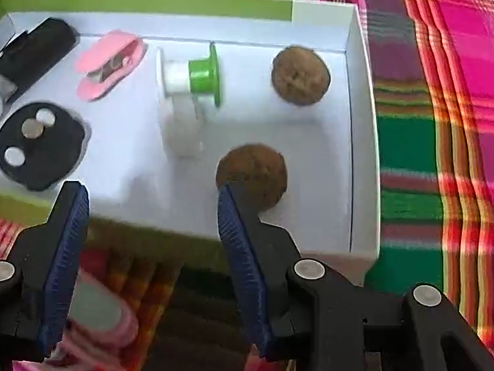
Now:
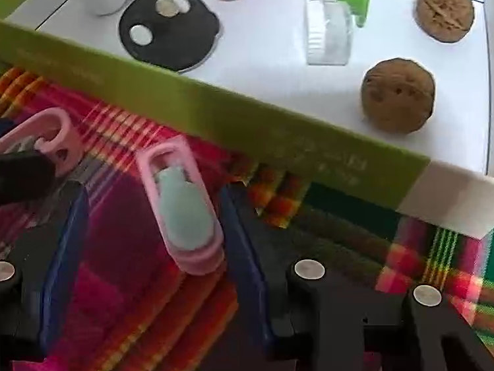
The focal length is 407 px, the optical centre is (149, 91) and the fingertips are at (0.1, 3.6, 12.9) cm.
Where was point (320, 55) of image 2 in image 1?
[176, 151]
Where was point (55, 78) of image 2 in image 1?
out of view
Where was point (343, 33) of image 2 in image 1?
[194, 128]
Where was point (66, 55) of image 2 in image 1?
out of view
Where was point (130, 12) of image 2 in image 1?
[3, 134]
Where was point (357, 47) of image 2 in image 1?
[215, 130]
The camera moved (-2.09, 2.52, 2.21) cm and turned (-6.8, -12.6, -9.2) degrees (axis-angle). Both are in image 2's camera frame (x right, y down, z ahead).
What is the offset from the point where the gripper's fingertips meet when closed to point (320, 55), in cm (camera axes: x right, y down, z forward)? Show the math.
Match in image 1: (176, 151)
Lens distortion: noticeable, but triangulation still works here
With the camera's turn undone = (176, 151) rotated by (6.8, 12.6, 9.2) degrees = (261, 115)
Shift in y = 115 - 55 = 60 px
Pixels from centre = 115 - 91 = 24 px
Depth = (focal length * move down - pixels from centre * move ahead) / shift = (407 * 2.52 - 24 * 2.21) / 60 = (1025.64 - 53.04) / 60 = 972.6 / 60 = 16.2 cm
Right of the camera: about 7.3 cm
Down from the camera: about -1.5 cm
From the fingertips = (right, down, depth) - fingertips = (7.3, -1.5, 16.2) - (0.1, 3.6, 12.9) = (7.2, -5.1, 3.3) cm
Between the fingers? no
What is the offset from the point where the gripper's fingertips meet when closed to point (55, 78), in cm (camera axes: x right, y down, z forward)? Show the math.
Match in image 1: out of view, so can't triangulate
Depth: about 19.1 cm
Right of the camera = (x - centre x) * depth / focal length = (55 - 149) * 19.1 / 407 = -4.4 cm
Down from the camera = (y - centre y) * depth / focal length = (78 - 91) * 19.1 / 407 = -0.6 cm
From the fingertips = (right, down, depth) - fingertips = (-4.4, -0.6, 19.1) - (0.1, 3.6, 12.9) = (-4.5, -4.2, 6.2) cm
Between the fingers? no
